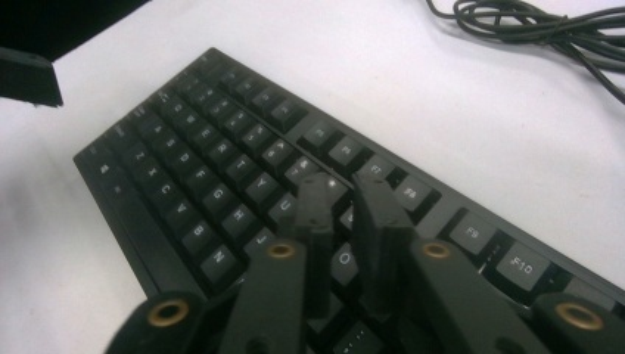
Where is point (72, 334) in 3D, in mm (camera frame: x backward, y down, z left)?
(-163, 81, 123)

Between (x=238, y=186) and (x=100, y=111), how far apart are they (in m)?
0.18

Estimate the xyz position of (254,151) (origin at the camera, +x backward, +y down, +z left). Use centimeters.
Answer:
(-17.3, -1.4, 3.1)

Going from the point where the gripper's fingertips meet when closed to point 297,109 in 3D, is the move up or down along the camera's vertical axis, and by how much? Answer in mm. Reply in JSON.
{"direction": "up", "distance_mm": 44}

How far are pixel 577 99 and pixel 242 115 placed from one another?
183 mm

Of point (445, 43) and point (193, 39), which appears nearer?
point (445, 43)

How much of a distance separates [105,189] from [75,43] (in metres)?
0.32

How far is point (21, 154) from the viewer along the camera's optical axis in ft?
0.86

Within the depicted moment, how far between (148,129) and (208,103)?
44 mm

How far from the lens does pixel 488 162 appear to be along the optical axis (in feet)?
0.53

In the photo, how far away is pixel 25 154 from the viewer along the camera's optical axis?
0.851ft

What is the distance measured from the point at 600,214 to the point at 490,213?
0.05 meters

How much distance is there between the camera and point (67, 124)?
0.883 ft

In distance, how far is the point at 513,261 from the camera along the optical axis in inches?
4.44

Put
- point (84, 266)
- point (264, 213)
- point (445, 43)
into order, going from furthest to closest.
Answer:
point (445, 43) → point (84, 266) → point (264, 213)

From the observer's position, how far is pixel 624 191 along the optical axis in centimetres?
13.9

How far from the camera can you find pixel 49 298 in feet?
0.58

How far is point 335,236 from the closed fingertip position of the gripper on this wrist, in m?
0.03

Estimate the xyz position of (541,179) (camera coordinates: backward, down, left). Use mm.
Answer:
(-150, 1, -109)

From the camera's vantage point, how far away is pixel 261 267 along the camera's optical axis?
63 millimetres

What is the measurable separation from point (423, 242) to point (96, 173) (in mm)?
206

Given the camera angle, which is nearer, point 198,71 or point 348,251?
point 348,251

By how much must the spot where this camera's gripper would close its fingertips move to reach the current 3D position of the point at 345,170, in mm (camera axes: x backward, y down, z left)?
(-40, -10, -7)

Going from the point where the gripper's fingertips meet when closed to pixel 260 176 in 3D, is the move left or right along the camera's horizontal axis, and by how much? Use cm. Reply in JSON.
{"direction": "left", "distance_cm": 3.5}

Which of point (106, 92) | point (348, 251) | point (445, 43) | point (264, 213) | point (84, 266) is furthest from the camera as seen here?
point (106, 92)

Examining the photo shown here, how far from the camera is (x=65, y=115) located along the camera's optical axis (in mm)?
277

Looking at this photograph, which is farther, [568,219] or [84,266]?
[84,266]
